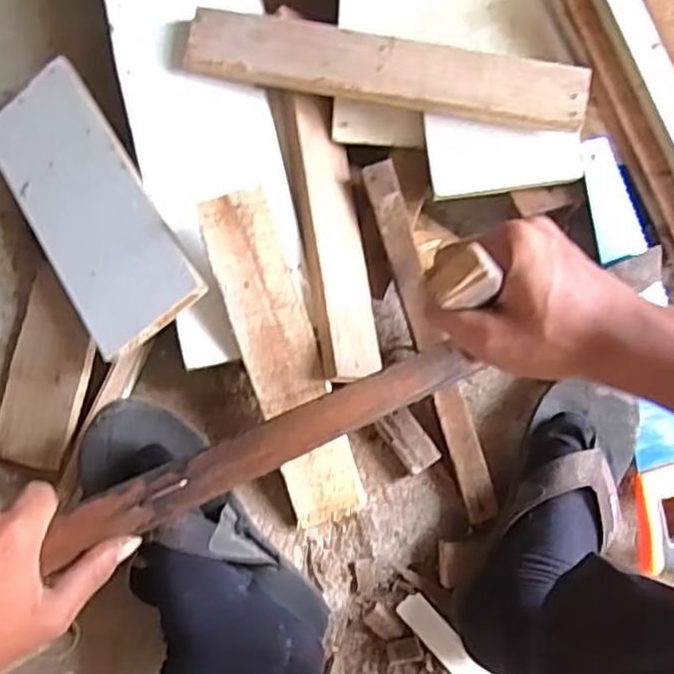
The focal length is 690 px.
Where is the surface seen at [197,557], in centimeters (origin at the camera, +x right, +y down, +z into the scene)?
(-10.7, 16.9, 51.6)

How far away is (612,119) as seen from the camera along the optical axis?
2.119ft

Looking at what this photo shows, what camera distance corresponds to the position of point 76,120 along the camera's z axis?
2.074ft

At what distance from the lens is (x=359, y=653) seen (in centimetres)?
62.8

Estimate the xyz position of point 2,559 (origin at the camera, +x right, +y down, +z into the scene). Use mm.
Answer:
(-176, 117, 357)

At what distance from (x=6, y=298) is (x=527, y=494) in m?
0.495

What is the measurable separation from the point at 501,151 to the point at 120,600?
52.1 centimetres

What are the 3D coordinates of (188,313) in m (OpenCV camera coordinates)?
(-0.124, -0.018, 0.586)

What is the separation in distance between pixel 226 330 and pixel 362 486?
18.7cm

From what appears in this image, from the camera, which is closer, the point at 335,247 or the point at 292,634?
the point at 292,634

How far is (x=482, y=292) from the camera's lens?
1.128ft

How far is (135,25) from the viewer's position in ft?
2.128

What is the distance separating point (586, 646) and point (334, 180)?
438 millimetres

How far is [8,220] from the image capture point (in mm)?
652

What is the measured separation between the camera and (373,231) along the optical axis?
0.650 meters

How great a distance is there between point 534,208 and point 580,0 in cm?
17.5

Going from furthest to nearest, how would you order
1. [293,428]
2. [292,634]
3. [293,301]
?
1. [293,301]
2. [292,634]
3. [293,428]

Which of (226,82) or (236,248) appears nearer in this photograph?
(236,248)

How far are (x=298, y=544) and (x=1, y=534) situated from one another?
30.0 centimetres

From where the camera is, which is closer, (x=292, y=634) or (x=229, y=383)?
(x=292, y=634)

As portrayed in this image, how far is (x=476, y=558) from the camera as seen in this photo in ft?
1.973

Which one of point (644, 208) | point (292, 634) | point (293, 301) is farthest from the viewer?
point (644, 208)

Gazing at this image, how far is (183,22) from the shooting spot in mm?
645
